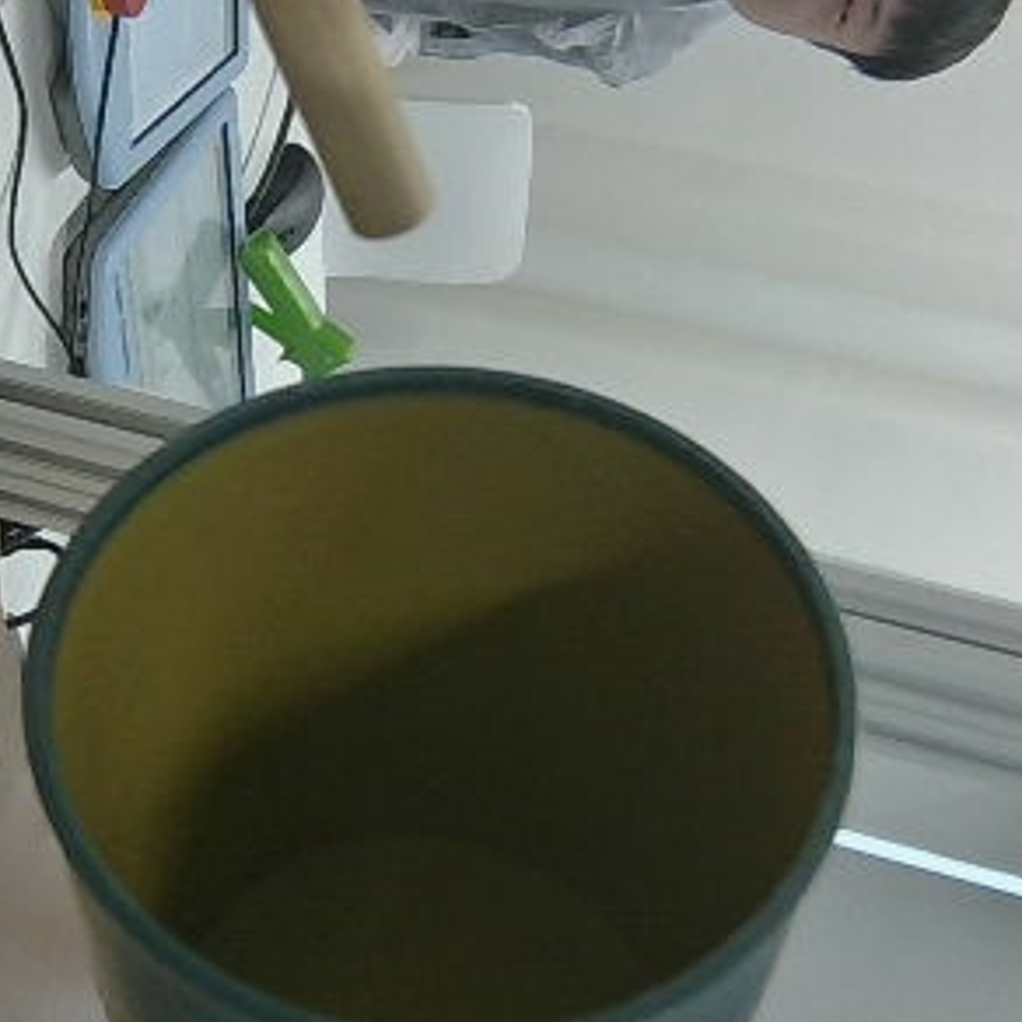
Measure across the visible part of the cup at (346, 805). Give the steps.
Real size ≈ 7.0 cm
Edges: (43, 805), (841, 805)
Size in pixels = 841 - 43 = 798 px
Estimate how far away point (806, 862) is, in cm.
13.8
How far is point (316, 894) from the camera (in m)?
0.217
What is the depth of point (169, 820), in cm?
20.0
